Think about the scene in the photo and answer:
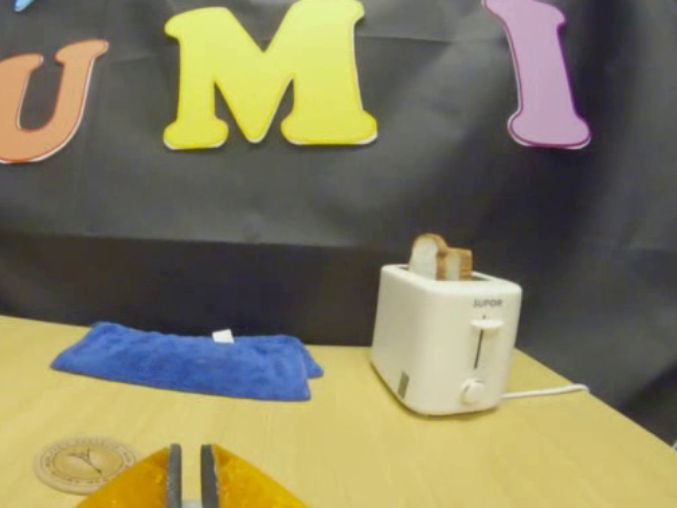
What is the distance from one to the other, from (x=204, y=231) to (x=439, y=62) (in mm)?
521

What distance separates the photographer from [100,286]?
73.9 cm

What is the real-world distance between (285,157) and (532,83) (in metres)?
0.450

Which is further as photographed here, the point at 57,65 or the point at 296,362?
the point at 57,65

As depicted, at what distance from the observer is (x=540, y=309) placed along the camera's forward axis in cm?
71.0

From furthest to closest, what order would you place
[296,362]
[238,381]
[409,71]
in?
1. [409,71]
2. [296,362]
3. [238,381]

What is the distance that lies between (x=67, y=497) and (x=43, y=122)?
0.849 m

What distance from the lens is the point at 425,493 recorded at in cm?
30.8

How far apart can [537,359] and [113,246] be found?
806 millimetres

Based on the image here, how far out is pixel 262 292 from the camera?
728mm

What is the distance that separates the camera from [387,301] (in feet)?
2.020

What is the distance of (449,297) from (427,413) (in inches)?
5.73

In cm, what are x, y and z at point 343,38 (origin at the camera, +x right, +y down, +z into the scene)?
(3.9, -41.9, 69.2)

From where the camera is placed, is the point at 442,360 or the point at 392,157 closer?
the point at 442,360

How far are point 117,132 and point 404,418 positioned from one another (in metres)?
0.728

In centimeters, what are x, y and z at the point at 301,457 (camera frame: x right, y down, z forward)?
(-2.2, 20.4, 35.9)

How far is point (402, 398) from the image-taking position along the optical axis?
0.490 meters

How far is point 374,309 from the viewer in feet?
2.375

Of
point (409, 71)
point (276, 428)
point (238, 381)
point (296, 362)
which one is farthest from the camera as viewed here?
point (409, 71)

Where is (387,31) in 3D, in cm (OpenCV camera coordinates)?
(11.7, -42.9, 68.3)

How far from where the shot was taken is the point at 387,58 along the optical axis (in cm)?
68.4

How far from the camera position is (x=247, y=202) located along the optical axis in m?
0.717

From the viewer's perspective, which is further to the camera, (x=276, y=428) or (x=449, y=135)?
(x=449, y=135)
